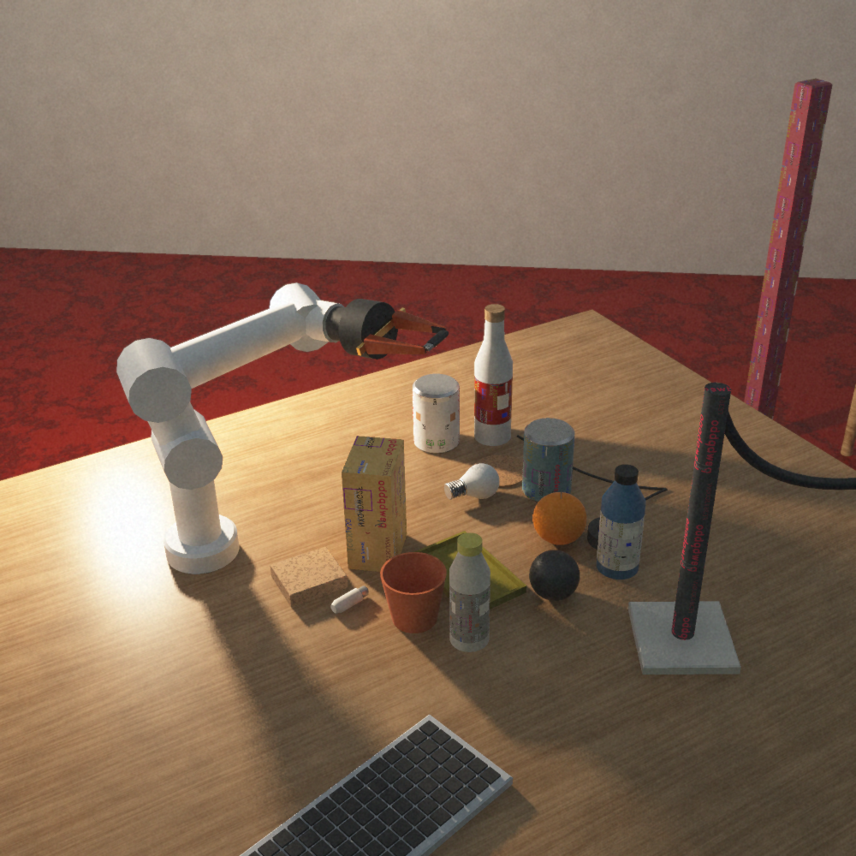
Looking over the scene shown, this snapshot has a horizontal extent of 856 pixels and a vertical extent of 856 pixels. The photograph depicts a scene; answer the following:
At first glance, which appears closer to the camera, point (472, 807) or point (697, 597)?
point (472, 807)

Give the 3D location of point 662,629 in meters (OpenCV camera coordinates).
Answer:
(0.296, 0.254, 1.384)

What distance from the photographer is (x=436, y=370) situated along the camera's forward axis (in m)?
1.991

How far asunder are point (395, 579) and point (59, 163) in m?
2.983

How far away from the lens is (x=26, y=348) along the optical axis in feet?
11.159

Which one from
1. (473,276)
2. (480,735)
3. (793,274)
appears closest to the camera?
(480,735)

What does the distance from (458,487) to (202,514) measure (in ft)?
1.231

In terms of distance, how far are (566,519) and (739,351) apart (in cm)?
198.3

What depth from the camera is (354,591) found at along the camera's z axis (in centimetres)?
144.9

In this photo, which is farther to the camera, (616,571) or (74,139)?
(74,139)

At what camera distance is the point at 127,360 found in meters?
1.378

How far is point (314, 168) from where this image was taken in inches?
148.52

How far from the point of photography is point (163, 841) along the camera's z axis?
1.147 metres

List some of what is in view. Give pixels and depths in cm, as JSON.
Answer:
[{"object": "bottle", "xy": [469, 596], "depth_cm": 132.8}, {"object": "plug", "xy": [436, 340], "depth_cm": 152.8}]

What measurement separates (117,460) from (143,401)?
1.432ft

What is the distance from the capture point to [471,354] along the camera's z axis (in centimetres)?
203.9

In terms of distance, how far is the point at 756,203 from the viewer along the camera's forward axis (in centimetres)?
364.2

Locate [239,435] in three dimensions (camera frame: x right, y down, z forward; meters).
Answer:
(-0.312, 0.012, 1.815)
